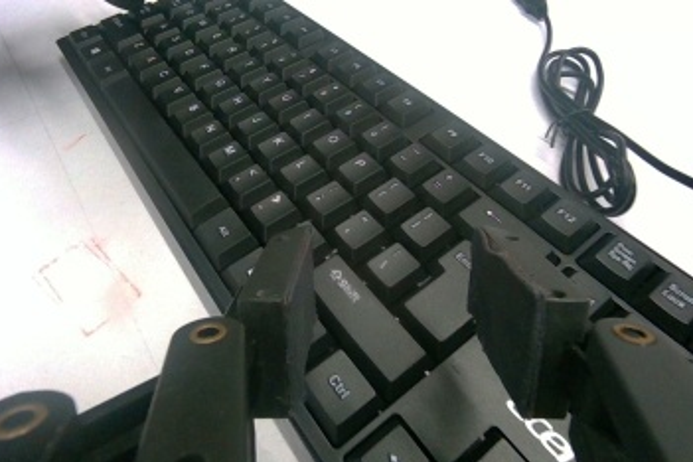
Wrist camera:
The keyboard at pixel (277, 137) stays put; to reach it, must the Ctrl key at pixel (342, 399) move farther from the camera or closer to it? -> farther
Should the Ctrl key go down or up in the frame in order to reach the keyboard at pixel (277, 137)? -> up
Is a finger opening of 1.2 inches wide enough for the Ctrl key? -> Yep.
